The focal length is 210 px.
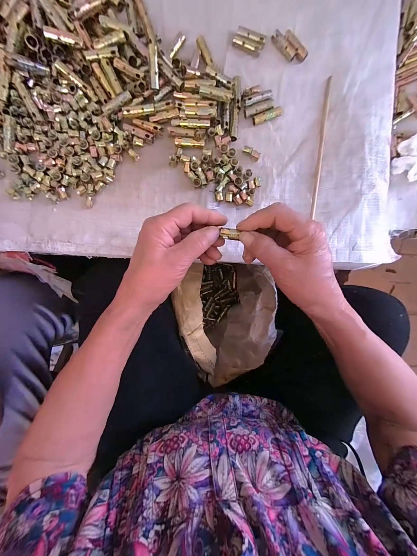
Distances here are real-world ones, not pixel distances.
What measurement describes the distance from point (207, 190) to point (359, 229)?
0.218 metres

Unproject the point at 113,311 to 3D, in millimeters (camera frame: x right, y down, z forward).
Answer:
(-95, 34, 209)

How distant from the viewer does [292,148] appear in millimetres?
299

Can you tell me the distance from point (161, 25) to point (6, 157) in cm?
27.2

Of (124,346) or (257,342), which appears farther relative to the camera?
(257,342)

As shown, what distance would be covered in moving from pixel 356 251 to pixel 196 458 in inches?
12.84

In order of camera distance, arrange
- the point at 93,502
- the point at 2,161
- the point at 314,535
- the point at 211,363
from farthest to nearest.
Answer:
the point at 211,363, the point at 2,161, the point at 93,502, the point at 314,535

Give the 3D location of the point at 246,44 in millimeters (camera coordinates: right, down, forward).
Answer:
(51, -314, 282)

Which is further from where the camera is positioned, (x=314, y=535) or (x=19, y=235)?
(x=19, y=235)

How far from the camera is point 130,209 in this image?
29.2 cm

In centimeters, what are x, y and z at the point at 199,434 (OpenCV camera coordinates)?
(-1.1, 18.9, 25.4)

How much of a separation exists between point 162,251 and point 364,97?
0.353 m

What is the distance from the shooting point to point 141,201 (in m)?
0.294

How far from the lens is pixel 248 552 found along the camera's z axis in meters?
0.152

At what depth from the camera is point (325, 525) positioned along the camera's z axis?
0.177 metres

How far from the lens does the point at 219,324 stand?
0.575 metres

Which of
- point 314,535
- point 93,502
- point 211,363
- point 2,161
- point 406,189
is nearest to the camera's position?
point 314,535

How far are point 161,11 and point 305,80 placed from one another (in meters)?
0.216

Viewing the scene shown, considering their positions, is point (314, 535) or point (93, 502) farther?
point (93, 502)

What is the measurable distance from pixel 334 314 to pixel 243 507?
7.69 inches

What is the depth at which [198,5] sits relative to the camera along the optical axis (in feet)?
0.947

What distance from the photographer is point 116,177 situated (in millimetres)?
287

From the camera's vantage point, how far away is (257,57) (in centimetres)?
29.3
